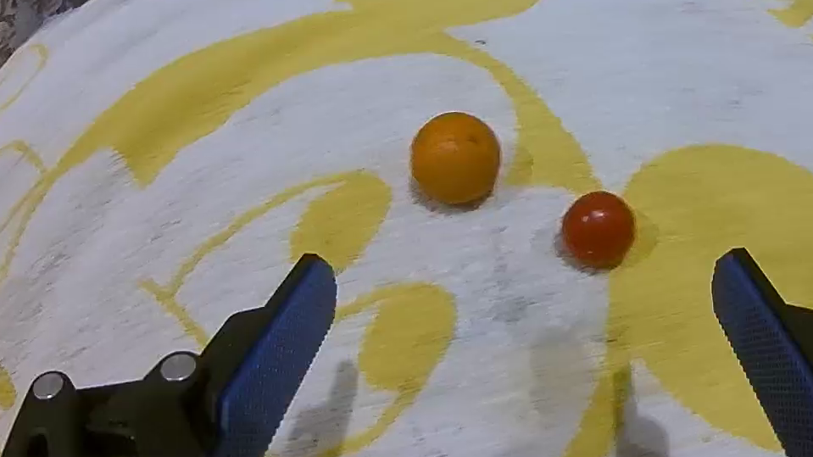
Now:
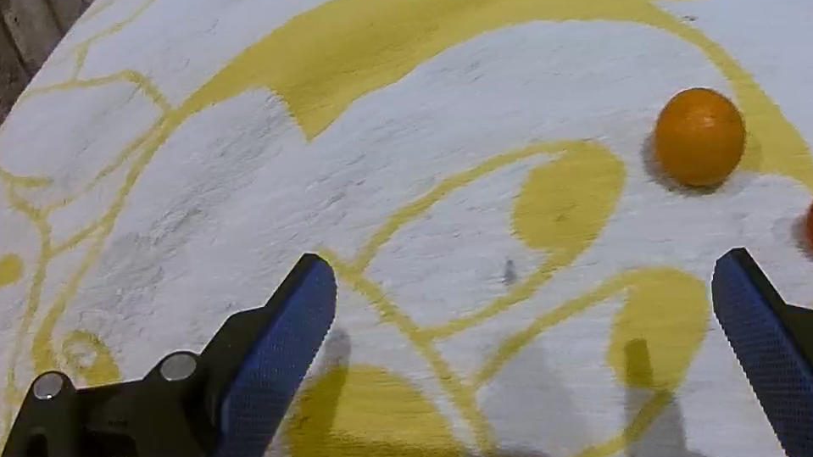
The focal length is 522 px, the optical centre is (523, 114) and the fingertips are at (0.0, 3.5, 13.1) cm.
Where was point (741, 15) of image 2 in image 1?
[539, 31]
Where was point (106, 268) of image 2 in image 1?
[0, 305]
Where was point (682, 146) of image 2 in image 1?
[428, 170]
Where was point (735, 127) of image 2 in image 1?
[483, 146]
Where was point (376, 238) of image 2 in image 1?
[185, 268]
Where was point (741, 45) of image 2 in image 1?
[530, 61]
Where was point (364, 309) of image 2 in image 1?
[174, 325]
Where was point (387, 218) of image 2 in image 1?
[194, 250]
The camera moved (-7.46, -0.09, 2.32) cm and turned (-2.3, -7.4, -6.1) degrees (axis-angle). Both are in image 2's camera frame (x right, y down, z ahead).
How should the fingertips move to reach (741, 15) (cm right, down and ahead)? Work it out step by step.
Same point in image 1: (539, 31)
Lens distortion: too large to triangulate
Depth by eye ≈ 29.0 cm
Right of the camera ≈ 13.1 cm
Down from the camera ≈ -5.9 cm
Offset = (right, down, depth) − fingertips = (13.1, -5.9, 29.0) − (0.0, 3.5, 13.1) = (13.1, -9.4, 15.9) cm
Between the fingers? no
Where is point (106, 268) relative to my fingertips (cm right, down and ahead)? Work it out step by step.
Same point in image 1: (0, 305)
Lens distortion: too large to triangulate
Depth by eye ≈ 15.6 cm
Right of the camera ≈ -17.1 cm
Down from the camera ≈ 6.3 cm
Offset = (right, down, depth) − fingertips = (-17.1, 6.3, 15.6) − (0.0, 3.5, 13.1) = (-17.1, 2.8, 2.5) cm
Between the fingers? no
